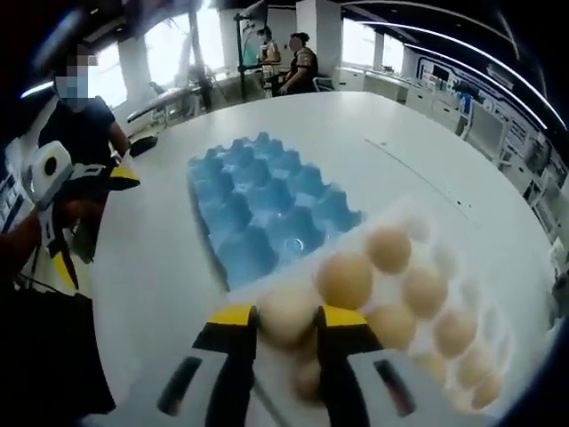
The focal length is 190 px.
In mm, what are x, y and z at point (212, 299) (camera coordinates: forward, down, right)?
(157, 76, -71)

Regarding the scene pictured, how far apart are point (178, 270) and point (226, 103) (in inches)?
82.99

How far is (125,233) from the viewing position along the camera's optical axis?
209mm

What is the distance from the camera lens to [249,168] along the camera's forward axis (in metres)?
0.232

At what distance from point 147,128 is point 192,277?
457.1 centimetres

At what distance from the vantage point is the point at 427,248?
0.488ft

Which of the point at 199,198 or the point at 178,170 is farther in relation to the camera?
the point at 178,170

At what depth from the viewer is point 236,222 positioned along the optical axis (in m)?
0.185

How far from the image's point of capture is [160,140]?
1.424ft

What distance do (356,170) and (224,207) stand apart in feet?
0.686

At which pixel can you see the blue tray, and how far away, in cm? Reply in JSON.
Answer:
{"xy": [267, 209], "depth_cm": 19.1}

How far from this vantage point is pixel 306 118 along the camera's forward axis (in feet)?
1.433

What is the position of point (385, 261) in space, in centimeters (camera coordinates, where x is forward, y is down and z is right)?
(13.5, 3.5, 8.0)

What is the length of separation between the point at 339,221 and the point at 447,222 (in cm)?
19.2

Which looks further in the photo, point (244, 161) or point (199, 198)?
point (244, 161)

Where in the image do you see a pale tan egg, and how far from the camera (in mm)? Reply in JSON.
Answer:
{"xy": [287, 313], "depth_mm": 108}

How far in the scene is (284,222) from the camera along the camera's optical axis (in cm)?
18.0

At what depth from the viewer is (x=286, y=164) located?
24.4 cm

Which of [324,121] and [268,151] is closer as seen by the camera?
[268,151]
